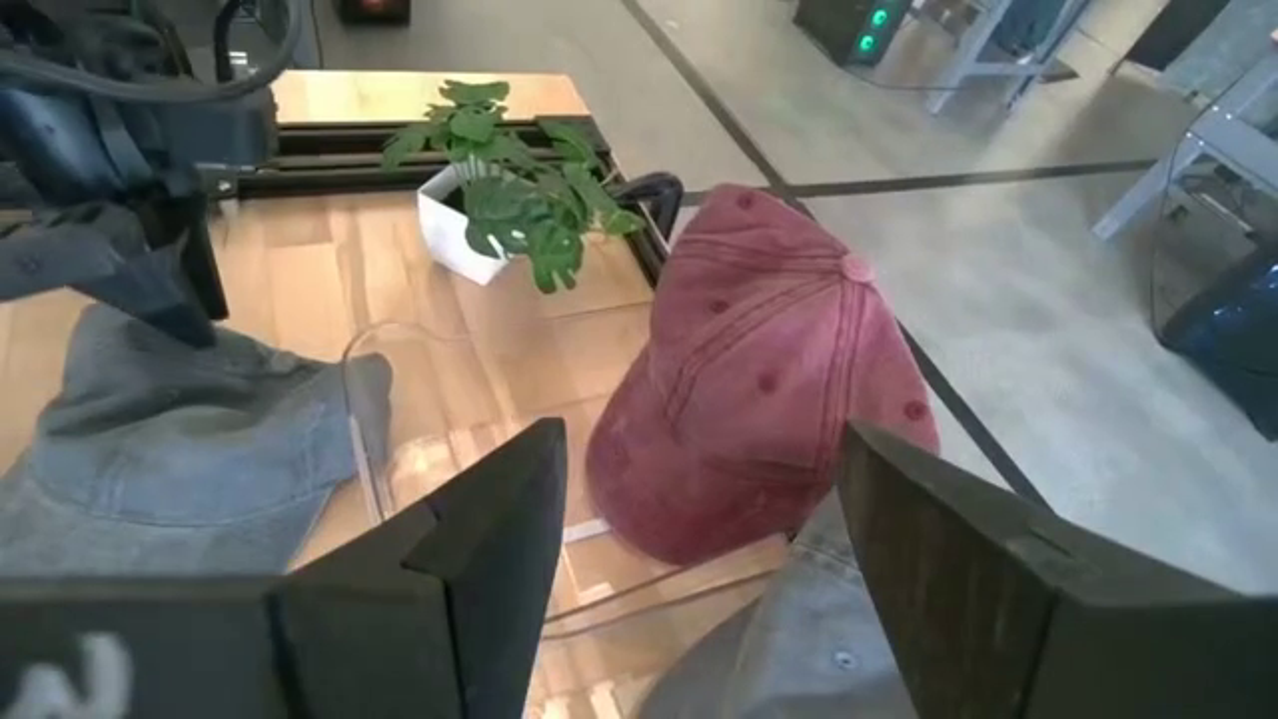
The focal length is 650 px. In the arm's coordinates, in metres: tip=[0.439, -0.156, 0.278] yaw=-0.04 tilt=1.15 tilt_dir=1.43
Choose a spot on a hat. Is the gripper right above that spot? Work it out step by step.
Hat: pixel (773, 358)
Going straight down, the gripper lands: below the picture
Gap right in the picture ≈ 0.081 m
Gap up in the picture ≈ 0.156 m
Picture right, in the arm's axes = (cos(yaw), sin(yaw)) = (cos(-0.04), sin(-0.04)) = (0.999, -0.040)
Picture up, in the arm's axes = (-sin(yaw), cos(yaw)) = (0.040, 0.999)
Move = gap right × picture right + gap up × picture up = 0.081 × (0.999, -0.040) + 0.156 × (0.040, 0.999) = (0.087, 0.153) m
Target = tip + move = (0.439, -0.156) + (0.087, 0.153) = (0.526, -0.003) m
Distance to move = √(0.087² + 0.153²) = 0.176 m
Lined up (within 0.02 m)? 0.176 ≥ 0.02, so no
